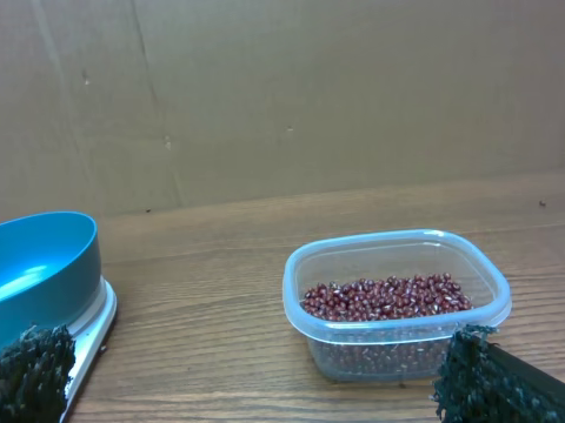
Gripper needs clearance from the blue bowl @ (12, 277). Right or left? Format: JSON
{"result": "right"}
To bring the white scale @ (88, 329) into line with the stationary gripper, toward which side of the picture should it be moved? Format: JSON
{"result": "right"}
